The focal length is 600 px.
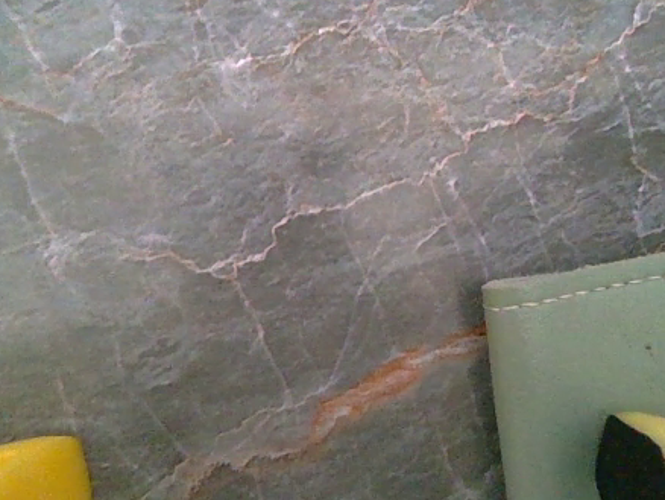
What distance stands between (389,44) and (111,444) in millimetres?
78

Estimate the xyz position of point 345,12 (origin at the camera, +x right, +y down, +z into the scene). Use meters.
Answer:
(0.002, -0.038, 0.094)

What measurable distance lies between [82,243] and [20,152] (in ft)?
0.06

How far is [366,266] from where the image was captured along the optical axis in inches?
3.87

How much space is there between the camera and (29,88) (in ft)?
0.29

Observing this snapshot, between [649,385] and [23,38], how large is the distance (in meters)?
0.11

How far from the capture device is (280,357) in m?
0.10

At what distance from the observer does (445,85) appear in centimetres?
9.8

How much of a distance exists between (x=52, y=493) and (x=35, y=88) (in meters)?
0.06

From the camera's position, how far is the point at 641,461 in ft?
0.27

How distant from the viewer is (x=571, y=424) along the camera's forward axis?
9.4 centimetres

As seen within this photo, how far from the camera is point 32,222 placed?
0.299 ft

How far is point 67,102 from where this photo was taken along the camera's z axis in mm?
90

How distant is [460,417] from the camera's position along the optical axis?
0.10m

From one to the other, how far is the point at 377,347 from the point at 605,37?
65 millimetres

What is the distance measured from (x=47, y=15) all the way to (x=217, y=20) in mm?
26

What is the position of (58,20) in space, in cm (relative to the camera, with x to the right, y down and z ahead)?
(-4.2, -3.5, 8.9)

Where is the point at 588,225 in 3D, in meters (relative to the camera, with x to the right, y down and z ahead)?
(0.044, -0.004, 0.103)
